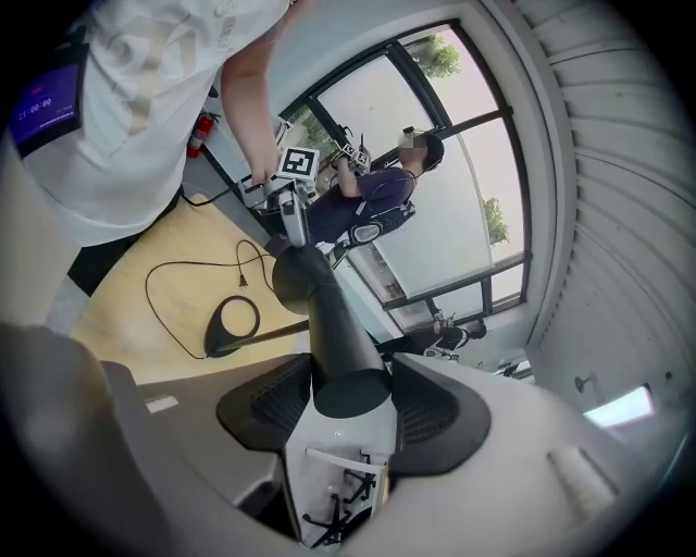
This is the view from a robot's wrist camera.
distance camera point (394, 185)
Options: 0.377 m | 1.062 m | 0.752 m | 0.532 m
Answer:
0.752 m
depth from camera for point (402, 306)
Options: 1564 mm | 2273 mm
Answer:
2273 mm
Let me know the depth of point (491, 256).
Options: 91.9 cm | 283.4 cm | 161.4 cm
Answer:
161.4 cm
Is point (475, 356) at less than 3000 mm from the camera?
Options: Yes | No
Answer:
Yes
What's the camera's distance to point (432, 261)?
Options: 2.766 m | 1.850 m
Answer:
1.850 m
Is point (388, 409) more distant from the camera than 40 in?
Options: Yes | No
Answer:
Yes
